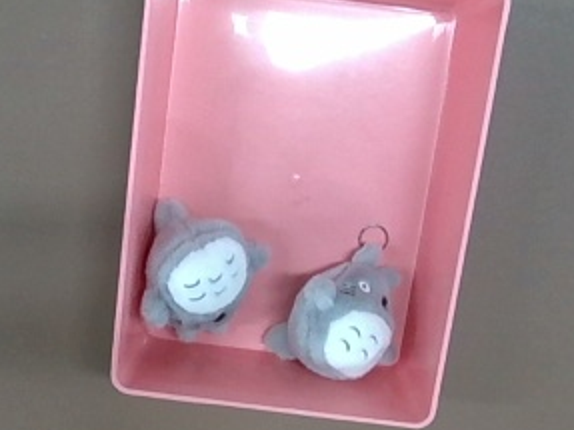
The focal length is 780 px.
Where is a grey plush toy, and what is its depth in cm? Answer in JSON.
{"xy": [203, 265], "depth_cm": 58.7}
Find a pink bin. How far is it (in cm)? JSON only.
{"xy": [317, 91], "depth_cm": 62.0}
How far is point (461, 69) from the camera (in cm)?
58.4
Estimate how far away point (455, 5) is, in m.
0.565
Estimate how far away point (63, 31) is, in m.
0.615
